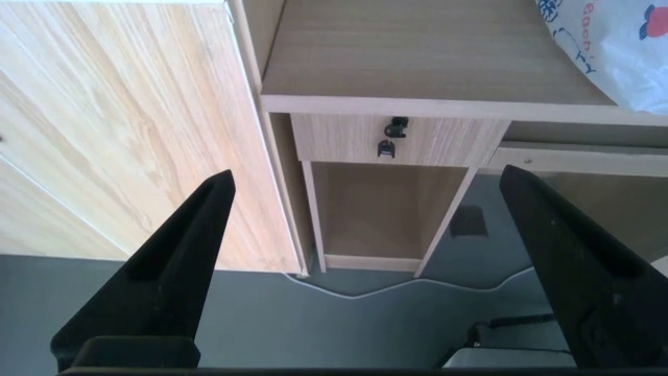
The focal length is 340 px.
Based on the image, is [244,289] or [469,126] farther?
[244,289]

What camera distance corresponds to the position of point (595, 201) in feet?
3.251

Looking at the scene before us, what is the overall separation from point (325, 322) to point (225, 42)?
78.9 cm

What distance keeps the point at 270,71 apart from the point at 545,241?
1.363 ft

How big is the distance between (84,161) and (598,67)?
0.742 m

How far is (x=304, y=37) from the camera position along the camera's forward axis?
0.493 m

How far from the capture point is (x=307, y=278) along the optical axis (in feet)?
3.418

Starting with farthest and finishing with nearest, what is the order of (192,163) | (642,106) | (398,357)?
1. (398,357)
2. (192,163)
3. (642,106)

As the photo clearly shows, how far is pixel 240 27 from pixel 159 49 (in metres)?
0.097

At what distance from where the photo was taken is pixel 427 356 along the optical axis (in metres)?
0.915

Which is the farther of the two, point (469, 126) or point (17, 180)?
point (17, 180)

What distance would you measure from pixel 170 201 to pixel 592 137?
70.8cm

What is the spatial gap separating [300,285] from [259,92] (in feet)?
2.307

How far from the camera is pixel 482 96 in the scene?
1.378ft

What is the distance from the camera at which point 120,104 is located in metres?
0.468

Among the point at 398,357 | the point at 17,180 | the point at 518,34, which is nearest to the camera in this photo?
the point at 518,34

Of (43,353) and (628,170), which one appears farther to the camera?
(43,353)

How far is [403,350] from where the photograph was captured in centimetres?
92.6

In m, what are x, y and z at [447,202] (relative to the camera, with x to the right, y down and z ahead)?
(0.235, 0.014, 0.710)

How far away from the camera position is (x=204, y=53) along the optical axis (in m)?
0.393

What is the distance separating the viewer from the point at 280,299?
1008mm

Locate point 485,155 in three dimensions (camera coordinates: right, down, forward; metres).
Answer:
(0.229, -0.059, 0.519)

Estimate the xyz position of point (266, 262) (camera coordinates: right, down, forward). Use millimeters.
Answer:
(-164, 173, 899)
